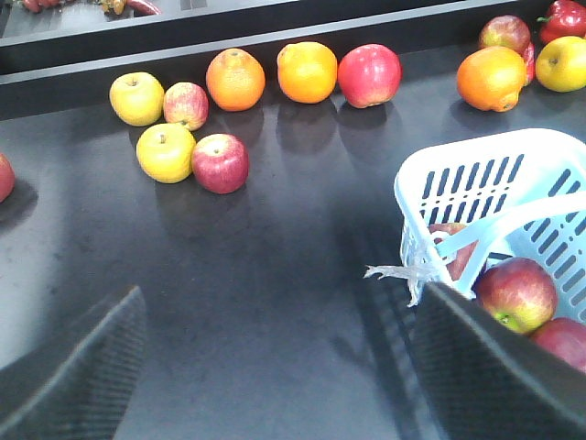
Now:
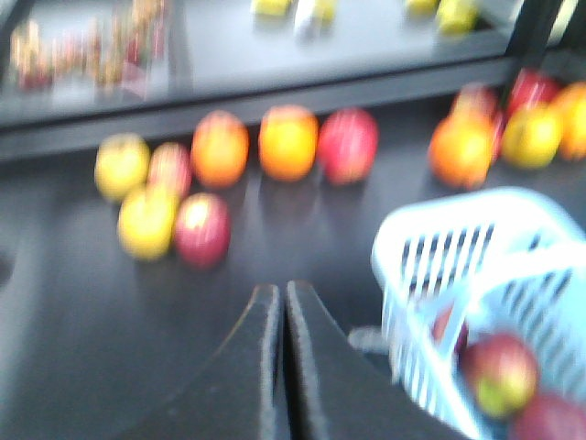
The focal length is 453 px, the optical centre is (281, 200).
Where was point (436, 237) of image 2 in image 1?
[460, 170]
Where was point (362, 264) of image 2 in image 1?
[383, 190]
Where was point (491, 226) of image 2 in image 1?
[519, 158]
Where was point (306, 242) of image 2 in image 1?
[325, 170]
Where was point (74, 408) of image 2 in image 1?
hidden
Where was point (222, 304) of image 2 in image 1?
[243, 232]
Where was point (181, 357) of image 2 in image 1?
[205, 281]
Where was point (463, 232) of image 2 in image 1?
[490, 164]
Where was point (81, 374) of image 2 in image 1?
[110, 295]
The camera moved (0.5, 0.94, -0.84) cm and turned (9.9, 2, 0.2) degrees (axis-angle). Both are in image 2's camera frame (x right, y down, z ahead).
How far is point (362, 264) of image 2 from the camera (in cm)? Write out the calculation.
In image 1: (383, 190)
Lens distortion: small
Without the rotation = (383, 190) rotated by (-9.9, -2, -0.2) degrees = (368, 268)
Parallax in x = 368 - 362 = 6 px, too small to triangulate
Depth by eye: about 62.7 cm
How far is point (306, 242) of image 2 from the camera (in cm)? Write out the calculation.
In image 1: (325, 170)
Lens distortion: small
Without the rotation = (325, 170) rotated by (-9.9, -2, -0.2) degrees = (309, 248)
Parallax in y = 248 - 242 = 6 px, too small to triangulate
Depth by eye: about 66.3 cm
